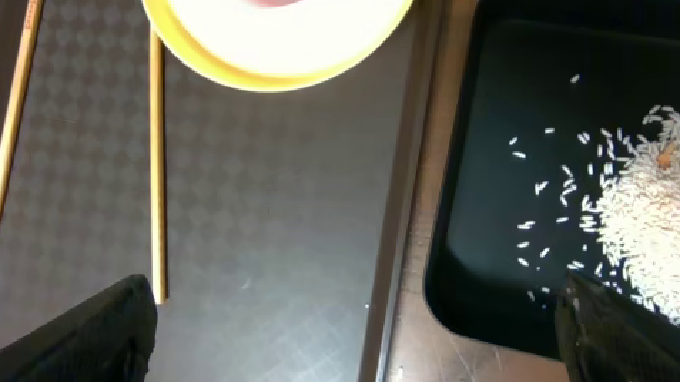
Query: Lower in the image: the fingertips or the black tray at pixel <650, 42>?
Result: the fingertips
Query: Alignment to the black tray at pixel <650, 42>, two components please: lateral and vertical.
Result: right 6.7 inches and up 0.6 inches
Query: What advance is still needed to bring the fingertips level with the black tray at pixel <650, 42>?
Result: 7.5 inches
